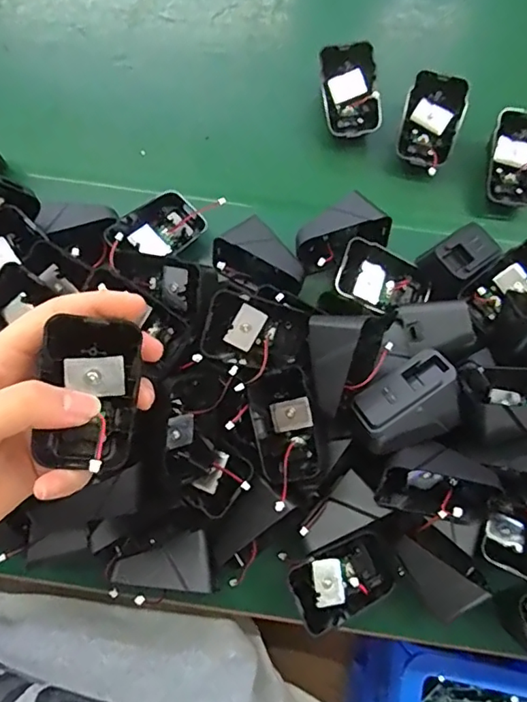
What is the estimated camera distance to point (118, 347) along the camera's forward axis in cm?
25.4

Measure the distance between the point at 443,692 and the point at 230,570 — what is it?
1.148ft

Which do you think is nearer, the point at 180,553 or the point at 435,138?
the point at 180,553

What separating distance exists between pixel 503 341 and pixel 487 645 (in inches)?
8.13

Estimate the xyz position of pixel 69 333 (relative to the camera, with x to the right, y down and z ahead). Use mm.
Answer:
(-90, -8, 245)

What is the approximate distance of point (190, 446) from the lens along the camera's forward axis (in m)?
0.353

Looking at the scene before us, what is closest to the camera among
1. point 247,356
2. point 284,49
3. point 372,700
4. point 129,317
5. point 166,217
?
point 129,317

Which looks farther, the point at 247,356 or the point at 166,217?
the point at 166,217

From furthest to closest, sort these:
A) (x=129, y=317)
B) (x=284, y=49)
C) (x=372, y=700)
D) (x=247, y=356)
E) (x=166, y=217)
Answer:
(x=372, y=700), (x=284, y=49), (x=166, y=217), (x=247, y=356), (x=129, y=317)

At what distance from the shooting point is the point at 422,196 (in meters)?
0.436

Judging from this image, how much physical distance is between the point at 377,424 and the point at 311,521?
0.084 meters

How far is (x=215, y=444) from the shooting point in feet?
1.169

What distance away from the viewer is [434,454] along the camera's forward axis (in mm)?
316

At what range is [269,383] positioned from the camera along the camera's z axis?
0.351 meters

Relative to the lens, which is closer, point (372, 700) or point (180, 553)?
point (180, 553)

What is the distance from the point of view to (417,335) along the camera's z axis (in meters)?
0.343

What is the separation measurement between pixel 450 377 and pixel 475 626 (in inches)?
7.30

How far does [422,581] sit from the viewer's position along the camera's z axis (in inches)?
13.54

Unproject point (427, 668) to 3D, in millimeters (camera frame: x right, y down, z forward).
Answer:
(143, 276, 461)

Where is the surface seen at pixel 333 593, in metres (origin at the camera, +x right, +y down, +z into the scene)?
(0.047, 0.160, 0.350)

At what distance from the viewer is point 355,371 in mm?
348

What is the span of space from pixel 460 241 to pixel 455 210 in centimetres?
6.8

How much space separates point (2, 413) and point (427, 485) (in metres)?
0.248
